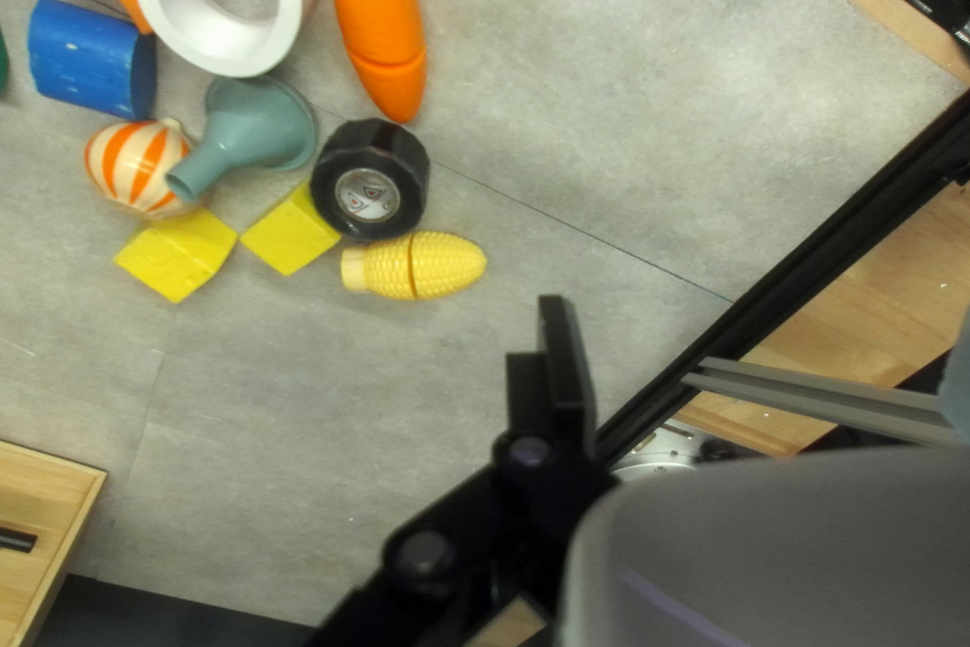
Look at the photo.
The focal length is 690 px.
the toy corn tip-to-tip length ... 8 cm
the toy corn width, estimated ... 4 cm
distance between the black tape roll located at column 370, row 179 and the striped ball located at column 139, row 164 ... 10 cm
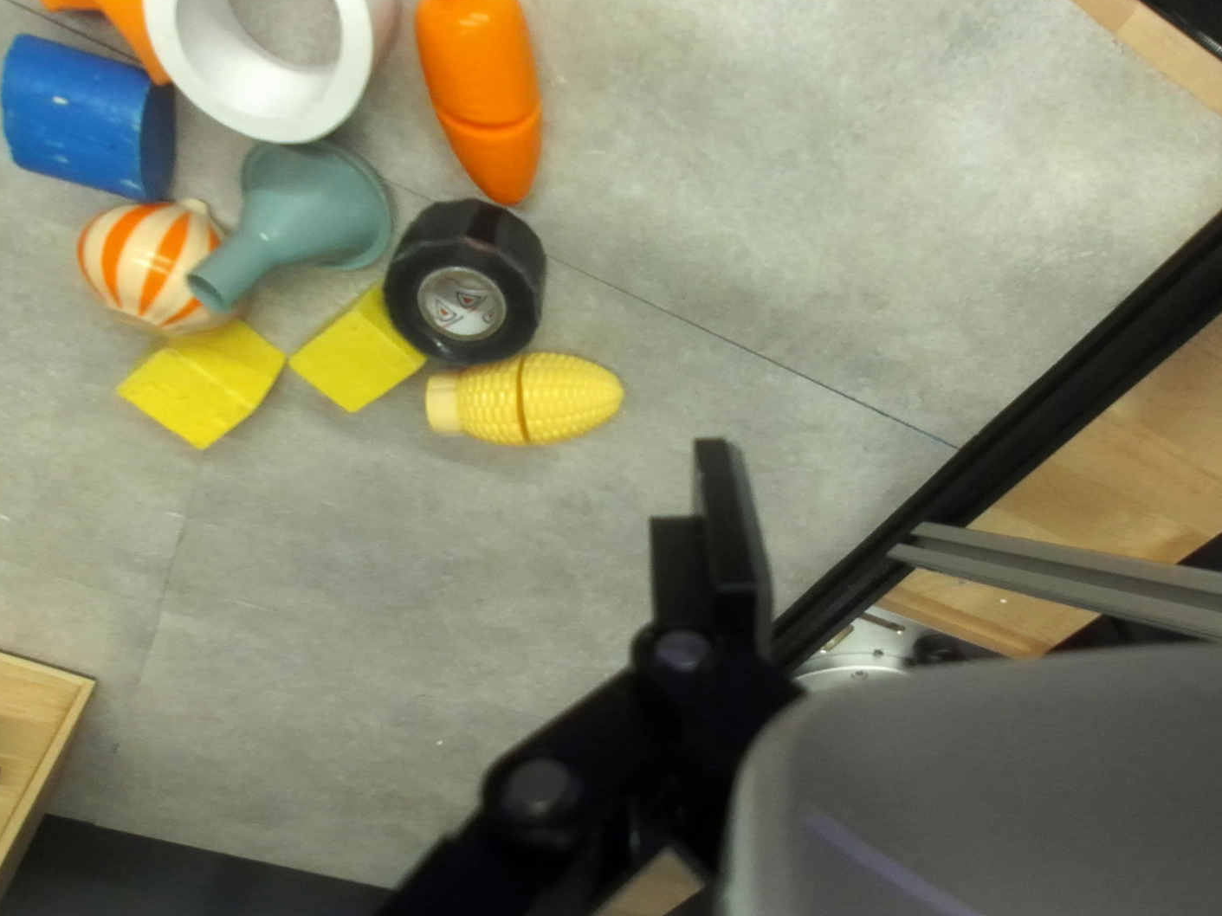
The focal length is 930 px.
the corn tip-to-tip length ... 8 cm
the corn width, estimated ... 4 cm
distance between the funnel located at column 300, row 213 and the corn located at column 526, row 402 ... 10 cm
